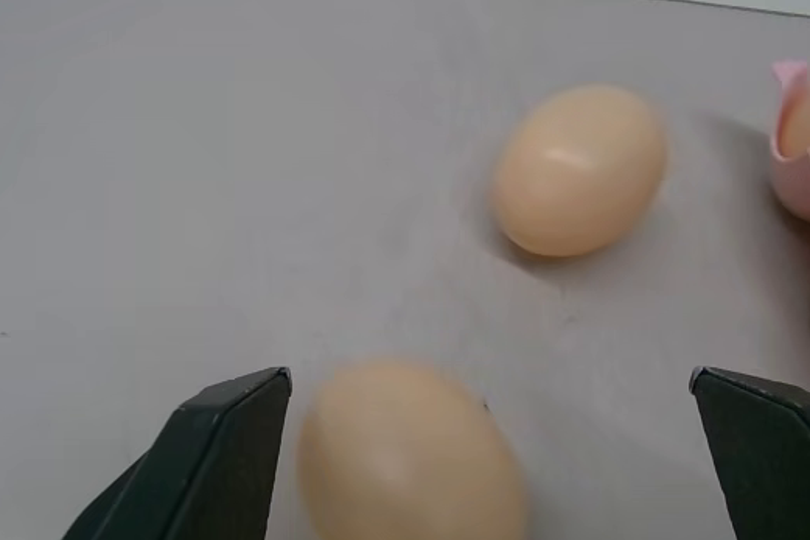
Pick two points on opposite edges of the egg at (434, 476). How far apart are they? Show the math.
Physical span ~ 3.9 cm
Edges: (317, 535), (506, 440)
Span in pixels = sqrt((506 - 317)**2 + (535 - 440)**2) = 212 px
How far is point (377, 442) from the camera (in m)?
0.10
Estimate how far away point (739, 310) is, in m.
0.17
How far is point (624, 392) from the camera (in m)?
0.15
